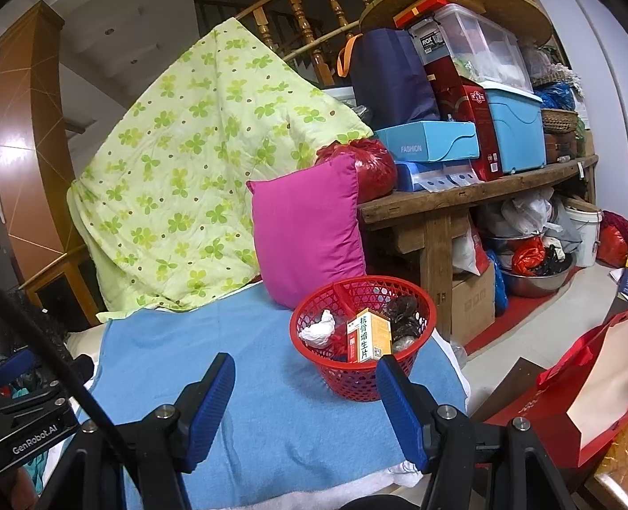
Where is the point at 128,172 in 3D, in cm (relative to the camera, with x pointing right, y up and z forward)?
(-90.2, 43.6, 107.8)

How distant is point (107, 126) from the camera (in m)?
2.837

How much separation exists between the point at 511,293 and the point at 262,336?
1199 mm

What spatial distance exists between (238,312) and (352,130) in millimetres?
675

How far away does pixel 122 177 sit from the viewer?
107.2 centimetres

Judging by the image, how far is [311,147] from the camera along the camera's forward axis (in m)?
0.774

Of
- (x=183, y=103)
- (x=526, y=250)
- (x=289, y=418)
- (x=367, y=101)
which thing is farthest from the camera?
(x=183, y=103)

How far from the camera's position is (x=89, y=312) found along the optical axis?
3.171 ft

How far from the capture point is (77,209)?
982 millimetres

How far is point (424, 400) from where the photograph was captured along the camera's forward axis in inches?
3.41

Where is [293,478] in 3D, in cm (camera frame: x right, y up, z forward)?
(-2.7, -32.5, 30.1)

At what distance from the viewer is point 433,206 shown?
2.090ft

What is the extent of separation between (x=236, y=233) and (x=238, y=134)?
0.453 metres

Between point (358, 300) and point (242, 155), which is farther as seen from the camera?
point (242, 155)

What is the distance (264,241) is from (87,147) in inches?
165.14

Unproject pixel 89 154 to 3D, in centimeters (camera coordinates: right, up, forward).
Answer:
(-330.7, 163.9, 286.3)

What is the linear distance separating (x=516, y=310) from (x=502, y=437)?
1.301m

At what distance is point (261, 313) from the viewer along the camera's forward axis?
0.777m

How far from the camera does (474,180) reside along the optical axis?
696 millimetres

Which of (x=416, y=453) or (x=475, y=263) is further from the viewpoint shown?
(x=475, y=263)

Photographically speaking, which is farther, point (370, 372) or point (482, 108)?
point (482, 108)

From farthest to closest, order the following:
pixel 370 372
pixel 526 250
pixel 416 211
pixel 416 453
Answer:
pixel 526 250 → pixel 416 211 → pixel 370 372 → pixel 416 453

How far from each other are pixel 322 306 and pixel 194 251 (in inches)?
34.48
